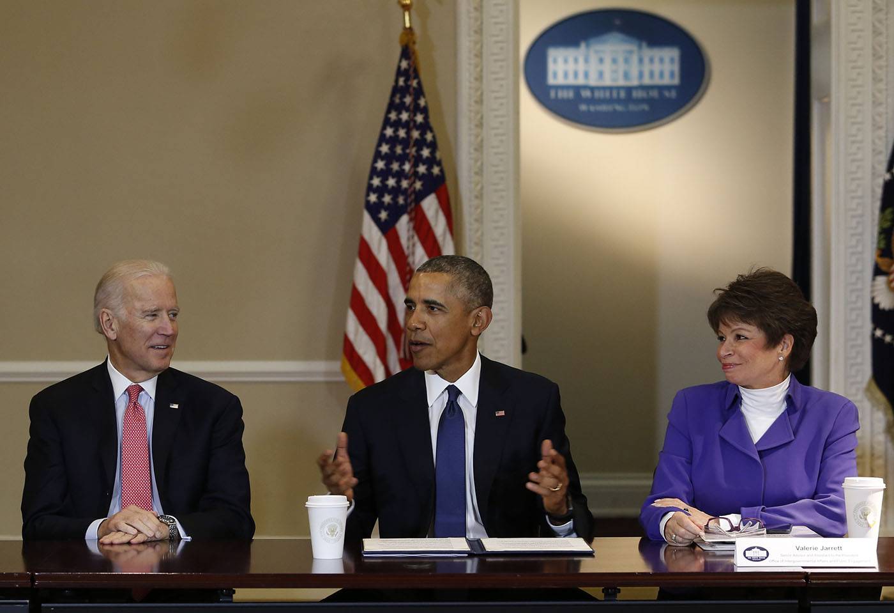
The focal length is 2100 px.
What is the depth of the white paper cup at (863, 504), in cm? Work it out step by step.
Edge pixels: (863, 477), (863, 538)
Physical size ≈ 13.3 cm
Size in the image = 538 - 477 = 61 px
Distance = focal length · physical size / size in the image = 2100 · 13.3 / 61 = 457.9 cm
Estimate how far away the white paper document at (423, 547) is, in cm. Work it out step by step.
Edge pixels: (362, 548), (469, 546)
Physical size ≈ 22.4 cm
Size in the image = √((469 - 362)² + (548 - 546)²) = 107 px
Distance = focal length · physical size / size in the image = 2100 · 22.4 / 107 = 439.6 cm
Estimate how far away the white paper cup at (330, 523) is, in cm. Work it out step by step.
Edge pixels: (327, 494), (327, 559)
Physical size ≈ 13.3 cm
Size in the image = 559 - 494 = 65 px
Distance = focal length · physical size / size in the image = 2100 · 13.3 / 65 = 429.7 cm
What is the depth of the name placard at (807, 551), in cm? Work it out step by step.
Edge pixels: (734, 552), (876, 554)
Physical size ≈ 27.9 cm
Size in the image = √((876 - 734)² + (554 - 552)²) = 142 px
Distance = focal length · physical size / size in the image = 2100 · 27.9 / 142 = 412.6 cm
